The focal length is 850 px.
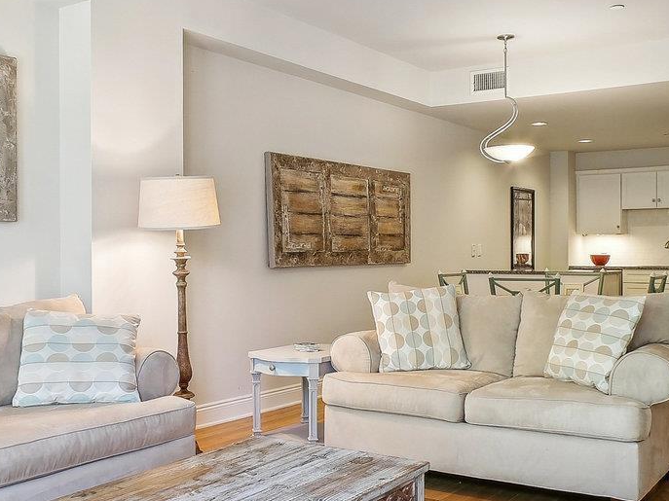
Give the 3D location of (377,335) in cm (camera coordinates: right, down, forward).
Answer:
(21, 43, 425)

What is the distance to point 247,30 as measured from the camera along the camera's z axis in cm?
504

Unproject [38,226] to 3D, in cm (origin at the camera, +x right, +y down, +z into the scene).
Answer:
(-144, -12, 412)

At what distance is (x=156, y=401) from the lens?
11.1 ft

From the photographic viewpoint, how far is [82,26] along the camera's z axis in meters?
4.08

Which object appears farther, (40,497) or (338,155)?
(338,155)

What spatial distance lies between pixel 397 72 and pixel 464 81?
2.19 ft

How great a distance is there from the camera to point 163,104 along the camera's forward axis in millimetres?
4462

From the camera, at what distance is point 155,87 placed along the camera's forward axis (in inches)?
174

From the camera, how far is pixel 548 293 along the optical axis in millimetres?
5124

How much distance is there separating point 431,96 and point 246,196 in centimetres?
228

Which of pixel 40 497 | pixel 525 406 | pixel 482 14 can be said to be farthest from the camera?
pixel 482 14

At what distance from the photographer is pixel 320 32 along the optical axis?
5.66m

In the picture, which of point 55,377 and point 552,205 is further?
point 552,205

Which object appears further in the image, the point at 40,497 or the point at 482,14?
the point at 482,14

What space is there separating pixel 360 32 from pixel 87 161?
240 centimetres

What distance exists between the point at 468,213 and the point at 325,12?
3530 mm

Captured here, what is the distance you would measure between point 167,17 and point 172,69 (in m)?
0.27

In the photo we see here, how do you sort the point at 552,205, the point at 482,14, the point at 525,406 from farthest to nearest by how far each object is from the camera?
1. the point at 552,205
2. the point at 482,14
3. the point at 525,406

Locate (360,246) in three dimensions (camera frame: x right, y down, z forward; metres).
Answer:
(0.20, -0.02, 6.44)

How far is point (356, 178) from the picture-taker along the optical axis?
6394 mm

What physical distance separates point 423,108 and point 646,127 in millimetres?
2656

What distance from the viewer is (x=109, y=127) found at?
163 inches
